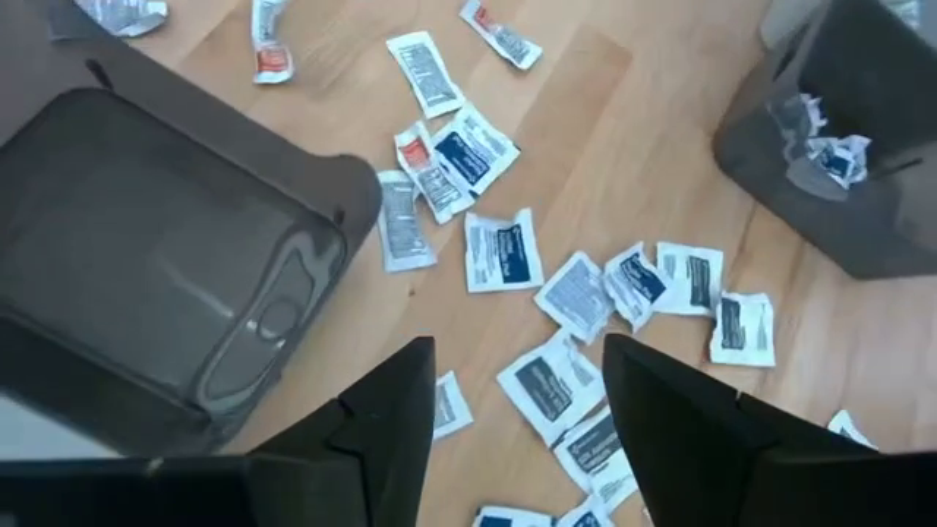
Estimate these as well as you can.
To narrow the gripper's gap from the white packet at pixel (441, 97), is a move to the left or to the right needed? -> Left.
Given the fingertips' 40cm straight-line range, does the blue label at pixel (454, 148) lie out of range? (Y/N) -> N.
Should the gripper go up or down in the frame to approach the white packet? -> Up.
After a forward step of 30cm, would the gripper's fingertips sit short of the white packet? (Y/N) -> N.
